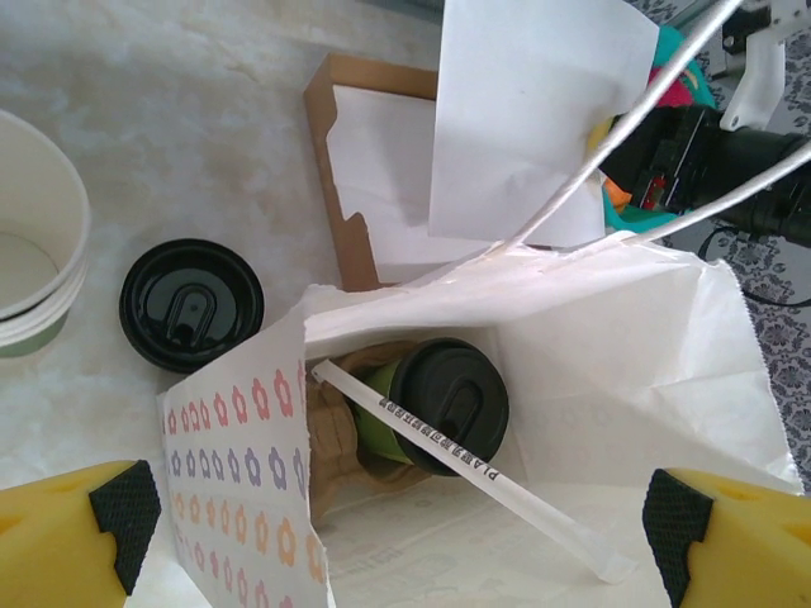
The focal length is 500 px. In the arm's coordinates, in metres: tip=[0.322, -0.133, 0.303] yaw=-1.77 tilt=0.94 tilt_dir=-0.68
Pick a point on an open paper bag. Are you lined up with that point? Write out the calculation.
Open paper bag: at (634, 369)
Going straight down, the gripper lands at: (269, 487)
Error right in the picture ≈ 0.198 m
Error up in the picture ≈ 0.060 m
Picture right, in the arm's axes = (cos(yaw), sin(yaw)) = (cos(-1.77), sin(-1.77)) = (-0.198, -0.980)
Picture up, in the arm's axes = (-sin(yaw), cos(yaw)) = (0.980, -0.198)
Move = error right × picture right + error up × picture up = 0.198 × (-0.198, -0.980) + 0.060 × (0.980, -0.198) = (0.020, -0.206) m
New position = tip + move = (0.322, -0.133) + (0.020, -0.206) = (0.342, -0.339) m
Distance to move = √(0.020² + (-0.206)²) = 0.207 m
Lined up (within 0.02 m)? 0.207 ≥ 0.02, so no
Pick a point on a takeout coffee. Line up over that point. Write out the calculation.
Takeout coffee: at (446, 403)
Going straight down, the gripper lands at: (269, 487)
Error right in the picture ≈ 0.136 m
Error up in the picture ≈ 0.049 m
Picture right, in the arm's axes = (cos(yaw), sin(yaw)) = (cos(-1.77), sin(-1.77)) = (-0.198, -0.980)
Picture up, in the arm's axes = (-sin(yaw), cos(yaw)) = (0.980, -0.198)
Move = error right × picture right + error up × picture up = 0.136 × (-0.198, -0.980) + 0.049 × (0.980, -0.198) = (0.021, -0.143) m
New position = tip + move = (0.322, -0.133) + (0.021, -0.143) = (0.343, -0.276) m
Distance to move = √(0.021² + (-0.143)²) = 0.145 m
Lined up already (within 0.02 m)? 0.145 ≥ 0.02, so no
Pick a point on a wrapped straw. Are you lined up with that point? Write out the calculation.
Wrapped straw: at (444, 446)
Going straight down, the gripper lands at: (269, 487)
Error right in the picture ≈ 0.108 m
Error up in the picture ≈ 0.020 m
Picture right, in the arm's axes = (cos(yaw), sin(yaw)) = (cos(-1.77), sin(-1.77)) = (-0.198, -0.980)
Picture up, in the arm's axes = (-sin(yaw), cos(yaw)) = (0.980, -0.198)
Move = error right × picture right + error up × picture up = 0.108 × (-0.198, -0.980) + 0.020 × (0.980, -0.198) = (-0.002, -0.110) m
New position = tip + move = (0.322, -0.133) + (-0.002, -0.110) = (0.320, -0.243) m
Distance to move = √((-0.002)² + (-0.110)²) = 0.110 m
Lined up (within 0.02 m)? 0.110 ≥ 0.02, so no
